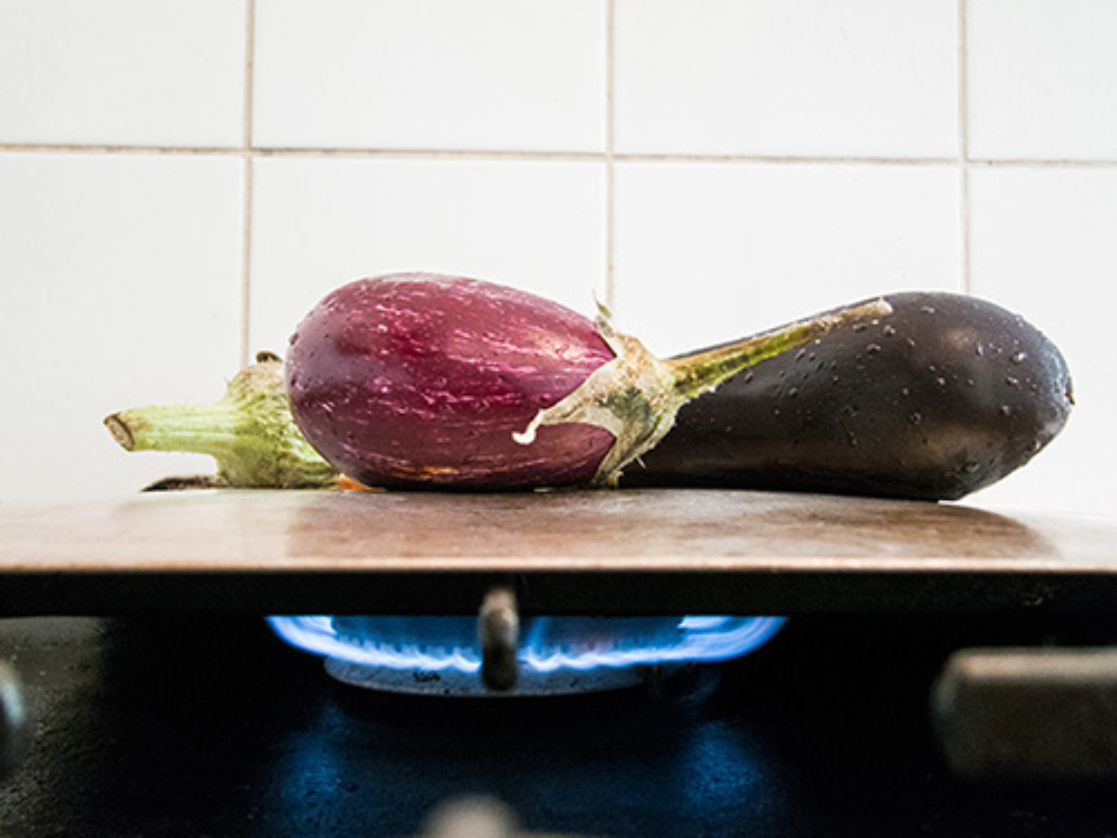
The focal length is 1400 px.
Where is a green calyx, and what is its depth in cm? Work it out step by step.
Pixel: (671, 385)
Endpoints: (514, 439), (881, 300)
Size in the image = sqrt((881 - 514)**2 + (439 - 300)**2) = 392 px
Physical size ~ 13.1 cm
Depth = focal length * physical size / size in the image = 1400 * 13.1 / 392 = 46.8 cm
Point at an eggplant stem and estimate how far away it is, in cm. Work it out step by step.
Pixel: (762, 347)
Endpoints: (675, 381), (888, 302)
Size in the image = sqrt((888 - 675)**2 + (381 - 302)**2) = 227 px
Physical size ~ 7.5 cm
Depth = focal length * physical size / size in the image = 1400 * 7.5 / 227 = 46.3 cm
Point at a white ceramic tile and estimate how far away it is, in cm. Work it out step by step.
Pixel: (421, 231)
Endpoints: (255, 240), (599, 217)
Size in the image = sqrt((599 - 255)**2 + (240 - 217)**2) = 345 px
Physical size ~ 16.0 cm
Depth = focal length * physical size / size in the image = 1400 * 16.0 / 345 = 64.9 cm
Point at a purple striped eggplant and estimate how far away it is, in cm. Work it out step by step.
Pixel: (492, 385)
Endpoints: (287, 385), (885, 313)
Size in the image = sqrt((885 - 287)**2 + (385 - 313)**2) = 602 px
Physical size ~ 20.1 cm
Depth = focal length * physical size / size in the image = 1400 * 20.1 / 602 = 46.7 cm
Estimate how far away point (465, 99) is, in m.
0.645
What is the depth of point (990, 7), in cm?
65.8
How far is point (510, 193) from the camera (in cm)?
65.1
